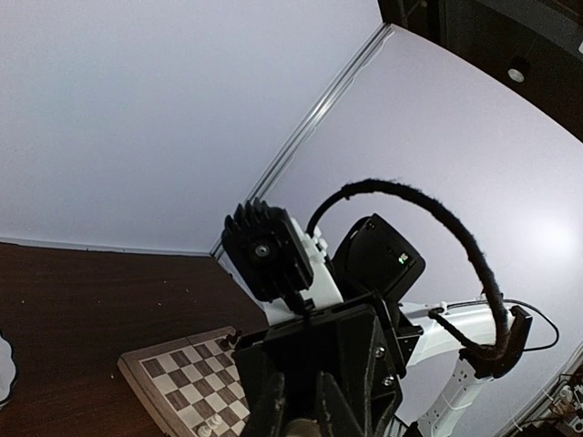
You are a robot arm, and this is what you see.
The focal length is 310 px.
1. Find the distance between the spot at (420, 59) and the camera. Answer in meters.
Looks like 0.796 m.
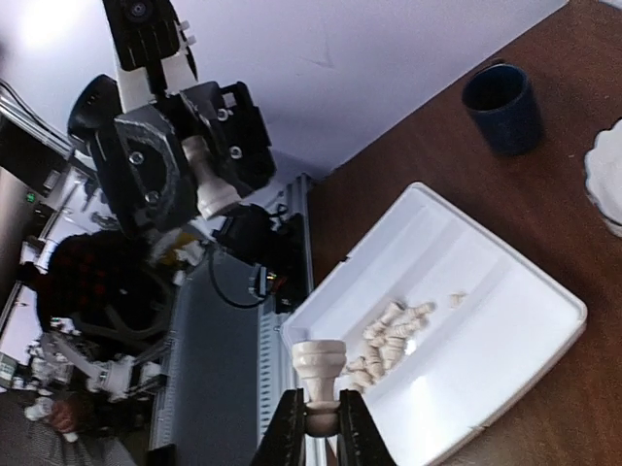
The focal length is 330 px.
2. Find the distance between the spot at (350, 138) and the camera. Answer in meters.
Looks like 0.671 m.
